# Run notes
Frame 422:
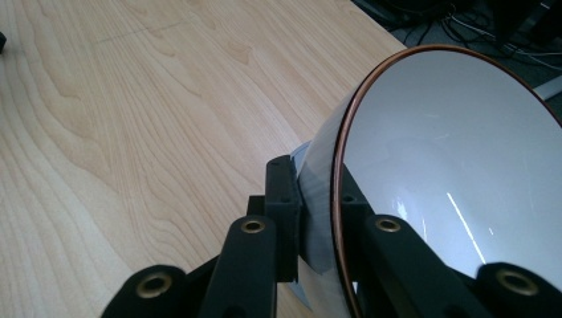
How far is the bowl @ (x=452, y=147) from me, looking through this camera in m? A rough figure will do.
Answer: The bowl @ (x=452, y=147) appears at a camera distance of 0.15 m.
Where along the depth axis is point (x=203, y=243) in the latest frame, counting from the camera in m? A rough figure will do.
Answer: Point (x=203, y=243) in the latest frame is at a depth of 0.20 m.
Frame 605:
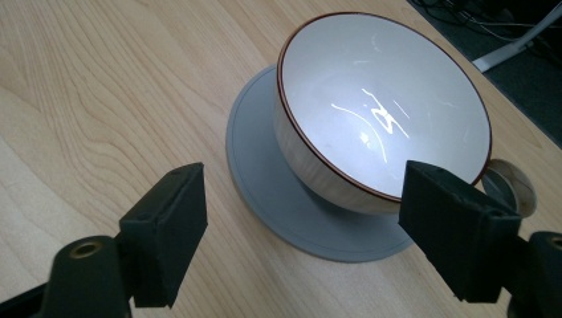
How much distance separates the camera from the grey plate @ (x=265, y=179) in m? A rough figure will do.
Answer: The z-distance from the camera to the grey plate @ (x=265, y=179) is 0.18 m.
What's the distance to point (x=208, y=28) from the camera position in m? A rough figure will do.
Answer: Point (x=208, y=28) has a depth from the camera of 0.23 m.
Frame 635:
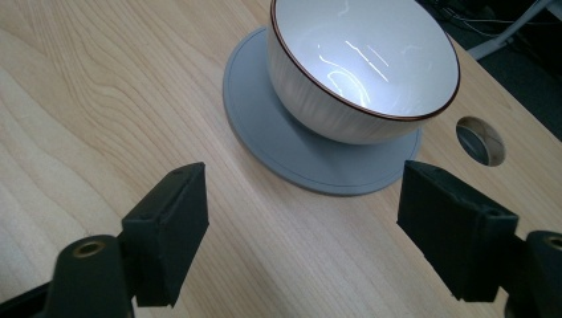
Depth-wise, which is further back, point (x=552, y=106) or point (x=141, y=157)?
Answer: Ranking point (x=552, y=106) and point (x=141, y=157) by depth, the farther comes out as point (x=552, y=106).
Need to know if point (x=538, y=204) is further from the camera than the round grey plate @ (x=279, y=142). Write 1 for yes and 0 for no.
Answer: 1
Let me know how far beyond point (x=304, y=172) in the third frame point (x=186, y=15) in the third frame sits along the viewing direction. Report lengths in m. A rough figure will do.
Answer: The camera's distance to point (x=186, y=15) in the third frame is greater than its distance to point (x=304, y=172) in the third frame by 0.04 m.
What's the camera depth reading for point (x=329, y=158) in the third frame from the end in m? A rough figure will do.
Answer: Seen from the camera, point (x=329, y=158) in the third frame from the end lies at a depth of 0.08 m.
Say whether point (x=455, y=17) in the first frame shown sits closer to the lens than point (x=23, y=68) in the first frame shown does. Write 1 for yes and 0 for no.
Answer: 0
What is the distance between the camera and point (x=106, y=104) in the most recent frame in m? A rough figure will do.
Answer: The depth of point (x=106, y=104) in the most recent frame is 0.18 m.
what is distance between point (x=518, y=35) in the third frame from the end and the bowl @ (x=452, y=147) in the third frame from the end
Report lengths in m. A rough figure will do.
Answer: The actual distance between point (x=518, y=35) in the third frame from the end and the bowl @ (x=452, y=147) in the third frame from the end is close to 2.05 m.
